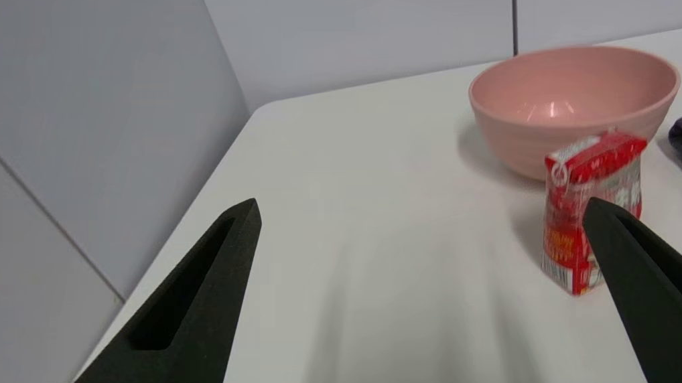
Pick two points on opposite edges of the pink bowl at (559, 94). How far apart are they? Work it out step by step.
Actual size ≈ 14.6 cm
Opposite edges: (484, 135), (670, 64)
Apparent size = √((670 − 484)² + (135 − 64)²) = 199 px
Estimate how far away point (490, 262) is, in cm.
30.2
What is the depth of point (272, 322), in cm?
29.8
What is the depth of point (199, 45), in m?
0.53
